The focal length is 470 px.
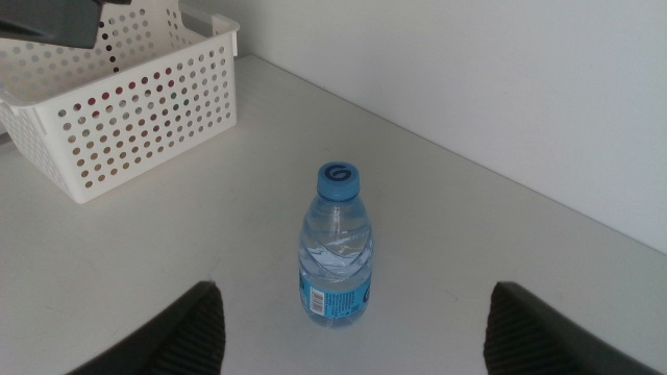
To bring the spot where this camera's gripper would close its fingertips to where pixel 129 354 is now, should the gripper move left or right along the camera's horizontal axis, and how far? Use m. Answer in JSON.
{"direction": "left", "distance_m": 0.041}

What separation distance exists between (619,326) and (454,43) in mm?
354

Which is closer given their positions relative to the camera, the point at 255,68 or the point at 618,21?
the point at 618,21

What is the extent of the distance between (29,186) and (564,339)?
659 millimetres

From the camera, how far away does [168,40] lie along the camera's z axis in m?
0.704

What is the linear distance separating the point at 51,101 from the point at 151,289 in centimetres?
20.5

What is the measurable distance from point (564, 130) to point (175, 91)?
0.454m

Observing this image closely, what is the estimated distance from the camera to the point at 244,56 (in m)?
0.896

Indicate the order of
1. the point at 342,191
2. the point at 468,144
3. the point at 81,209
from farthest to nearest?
the point at 468,144 > the point at 81,209 > the point at 342,191

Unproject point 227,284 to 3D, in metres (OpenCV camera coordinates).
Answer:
(-0.110, 0.102, 0.490)

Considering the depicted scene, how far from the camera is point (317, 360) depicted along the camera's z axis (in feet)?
1.405

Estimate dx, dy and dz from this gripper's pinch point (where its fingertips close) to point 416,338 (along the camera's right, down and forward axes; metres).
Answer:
(0.072, 0.111, 0.328)

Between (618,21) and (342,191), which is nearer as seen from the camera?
(342,191)

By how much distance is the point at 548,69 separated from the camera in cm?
51.2

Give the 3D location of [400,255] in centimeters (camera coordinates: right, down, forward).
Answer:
(7.5, 7.7, 52.5)

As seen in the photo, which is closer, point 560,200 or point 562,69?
point 562,69

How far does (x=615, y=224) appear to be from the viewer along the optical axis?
1.812ft

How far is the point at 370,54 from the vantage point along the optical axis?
2.197 feet

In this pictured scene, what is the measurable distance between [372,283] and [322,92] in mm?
405

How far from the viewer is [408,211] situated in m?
0.579

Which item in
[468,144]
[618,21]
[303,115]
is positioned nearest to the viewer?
[618,21]

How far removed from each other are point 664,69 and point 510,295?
448 millimetres

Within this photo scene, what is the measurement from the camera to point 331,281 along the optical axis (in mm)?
391

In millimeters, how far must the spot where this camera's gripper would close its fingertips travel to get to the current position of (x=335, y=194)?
233

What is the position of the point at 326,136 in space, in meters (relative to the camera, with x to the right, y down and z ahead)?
(-0.010, -0.074, 0.698)

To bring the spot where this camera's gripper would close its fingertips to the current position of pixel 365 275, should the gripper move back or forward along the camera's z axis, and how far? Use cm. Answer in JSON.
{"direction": "forward", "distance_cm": 28.5}

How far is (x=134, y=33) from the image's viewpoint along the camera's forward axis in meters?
0.679
